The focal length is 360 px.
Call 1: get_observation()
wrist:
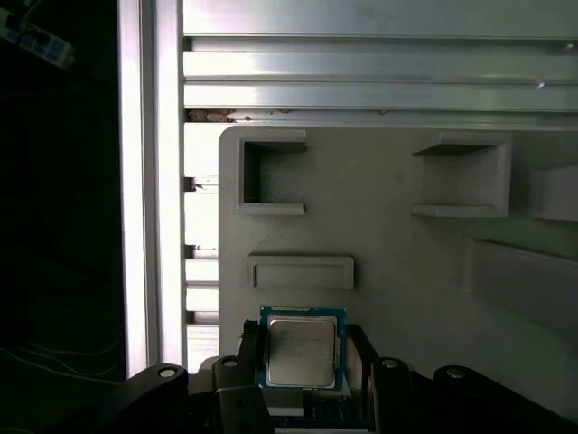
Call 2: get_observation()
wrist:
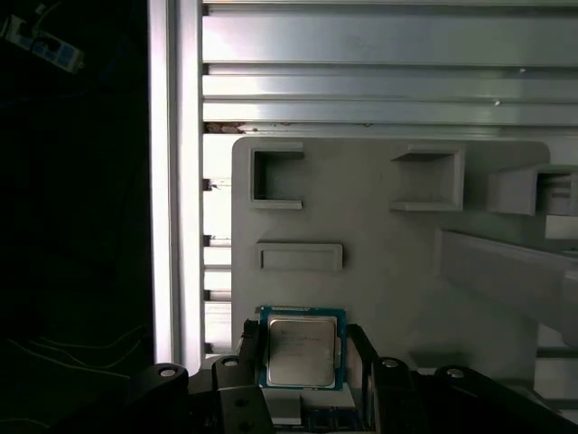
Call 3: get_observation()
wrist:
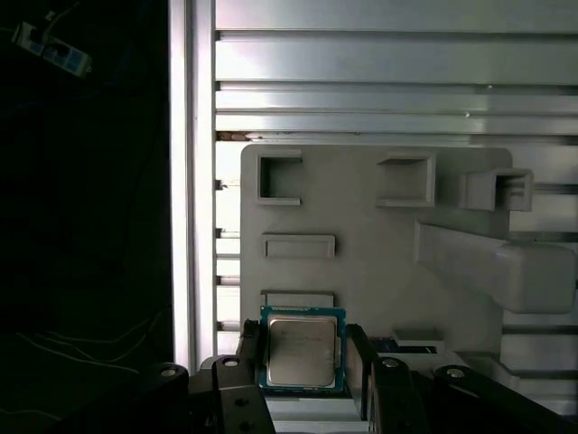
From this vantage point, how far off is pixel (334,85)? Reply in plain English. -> The distance between the lens and pixel (334,85) is 289 mm.
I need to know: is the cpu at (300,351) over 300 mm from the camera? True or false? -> False.
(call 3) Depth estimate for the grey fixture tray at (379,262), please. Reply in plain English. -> In camera coordinates, the grey fixture tray at (379,262) has a depth of 291 mm.
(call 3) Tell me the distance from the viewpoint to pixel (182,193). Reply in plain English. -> From where the picture was taken, pixel (182,193) is about 295 mm away.
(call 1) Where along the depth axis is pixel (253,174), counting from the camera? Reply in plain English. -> Looking through the camera, pixel (253,174) is about 183 mm away.
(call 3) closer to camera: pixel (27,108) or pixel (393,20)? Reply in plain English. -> For pixel (27,108) versus pixel (393,20), closer to the camera is pixel (393,20).
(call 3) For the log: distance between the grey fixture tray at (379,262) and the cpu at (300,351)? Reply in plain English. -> The estimated distance from the cpu at (300,351) to the grey fixture tray at (379,262) is 154 mm.
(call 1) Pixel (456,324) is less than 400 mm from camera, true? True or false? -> True.
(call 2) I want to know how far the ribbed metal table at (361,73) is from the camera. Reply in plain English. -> The ribbed metal table at (361,73) appears at a camera distance of 247 mm.
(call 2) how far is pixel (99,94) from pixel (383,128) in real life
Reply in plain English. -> Going straight from pixel (383,128) to pixel (99,94) covers 1070 mm.
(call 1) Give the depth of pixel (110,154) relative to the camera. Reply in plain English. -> Seen from the camera, pixel (110,154) lies at a depth of 1028 mm.
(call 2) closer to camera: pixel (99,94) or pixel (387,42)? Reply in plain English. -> Pixel (99,94) and pixel (387,42) differ in depth, and the closer of them is pixel (387,42).
